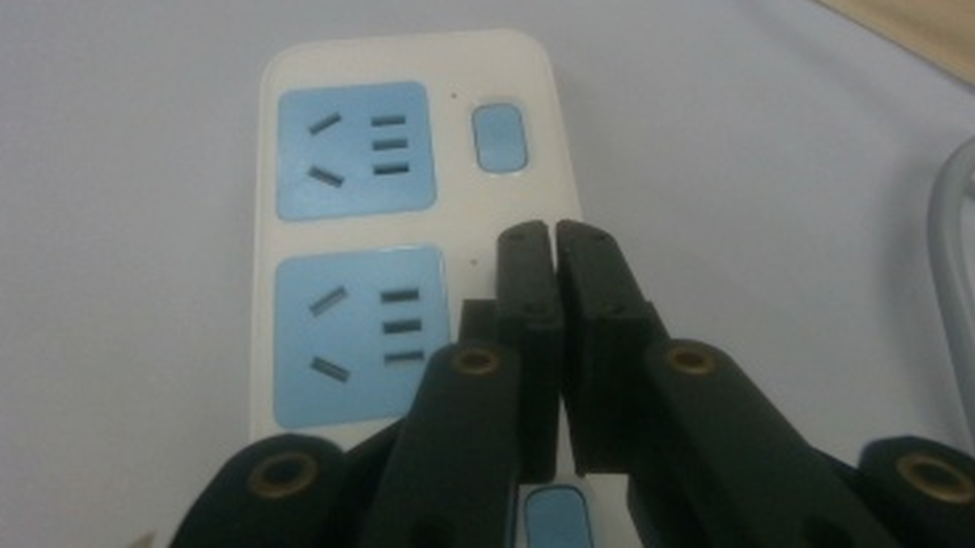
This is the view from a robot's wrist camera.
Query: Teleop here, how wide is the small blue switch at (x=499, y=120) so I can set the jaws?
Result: 1.1 centimetres
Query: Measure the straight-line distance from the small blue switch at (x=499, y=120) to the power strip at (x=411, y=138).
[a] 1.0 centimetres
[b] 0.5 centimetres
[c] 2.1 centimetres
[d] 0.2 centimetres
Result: c
